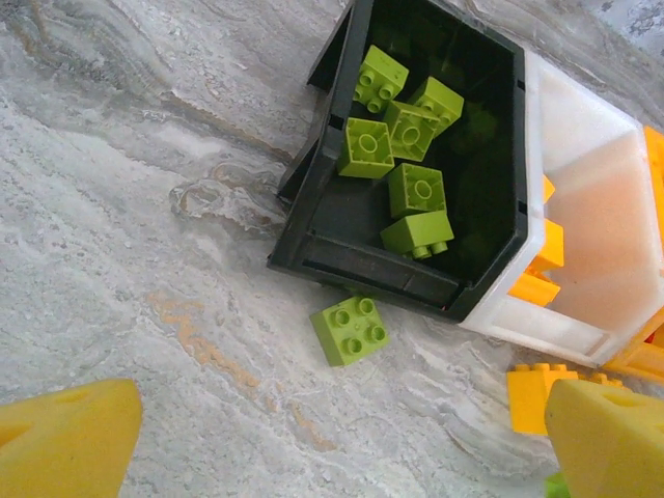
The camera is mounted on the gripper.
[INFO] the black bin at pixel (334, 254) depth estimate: 0.206 meters.
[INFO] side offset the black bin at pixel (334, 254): 0.004 meters left.
